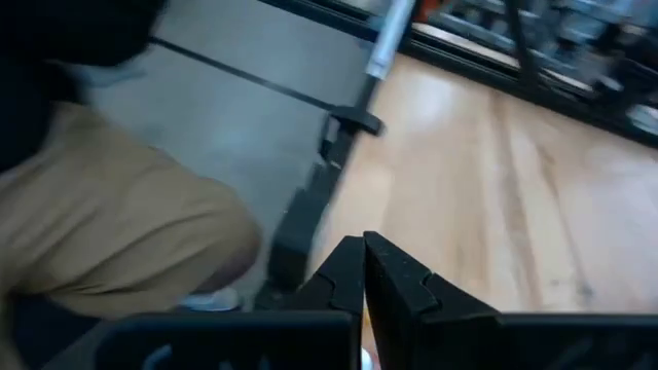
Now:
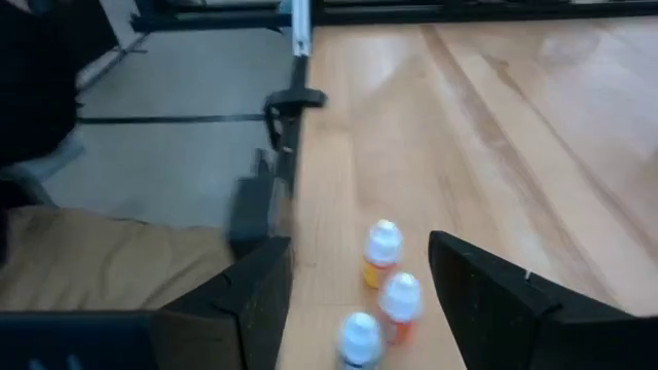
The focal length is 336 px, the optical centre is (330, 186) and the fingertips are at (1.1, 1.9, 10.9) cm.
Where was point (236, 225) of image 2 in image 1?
[283, 234]
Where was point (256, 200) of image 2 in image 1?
[304, 218]
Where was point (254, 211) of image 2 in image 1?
[300, 227]
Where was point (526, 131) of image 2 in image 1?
[547, 234]
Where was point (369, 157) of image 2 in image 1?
[401, 202]
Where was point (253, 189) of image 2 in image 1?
[305, 204]
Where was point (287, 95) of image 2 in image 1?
[351, 112]
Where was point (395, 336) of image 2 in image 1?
out of view
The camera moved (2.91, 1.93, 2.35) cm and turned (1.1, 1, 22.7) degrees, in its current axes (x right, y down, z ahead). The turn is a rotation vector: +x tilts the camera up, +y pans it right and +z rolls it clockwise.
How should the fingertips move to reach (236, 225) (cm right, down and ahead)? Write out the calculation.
Match in image 1: (283, 234)
Lens distortion: small
Without the rotation = (283, 234) rotated by (-1.1, -1, -22.7) degrees = (301, 256)
Parallax in x = 301 - 236 = 65 px
Pixels from centre = 301 - 330 = -29 px
Depth = (focal length × move right - pixels from centre × move ahead) / parallax = (336 × 2.91 - (-29) × 2.35) / 65 = (977.76 - (-68.15)) / 65 = 1045.91 / 65 = 16.1 cm
Right of the camera = (x - centre x) × depth / focal length = (236 - 330) × 16.1 / 336 = -4.5 cm
Down from the camera = (y - centre y) × depth / focal length = (225 - 186) × 16.1 / 336 = 1.9 cm
From the fingertips = (right, down, depth) - fingertips = (-4.5, 1.9, 16.1) - (1.1, 1.9, 10.9) = (-5.6, 0.0, 5.2) cm
Between the fingers? no
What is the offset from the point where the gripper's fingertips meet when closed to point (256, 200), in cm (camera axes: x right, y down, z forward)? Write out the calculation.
Match in image 1: (304, 218)
Lens distortion: small
Without the rotation = (304, 218) rotated by (-1.1, -1, -22.7) degrees = (314, 233)
Parallax in x = 314 - 256 = 58 px
Pixels from centre = 314 - 330 = -16 px
Depth = (focal length × move right - pixels from centre × move ahead) / parallax = (336 × 2.91 - (-16) × 2.35) / 58 = (977.76 - (-37.6)) / 58 = 1015.36 / 58 = 17.5 cm
Right of the camera = (x - centre x) × depth / focal length = (256 - 330) × 17.5 / 336 = -3.9 cm
Down from the camera = (y - centre y) × depth / focal length = (200 - 186) × 17.5 / 336 = 0.7 cm
From the fingertips = (right, down, depth) - fingertips = (-3.9, 0.7, 17.5) - (1.1, 1.9, 10.9) = (-5.0, -1.2, 6.6) cm
Between the fingers? no
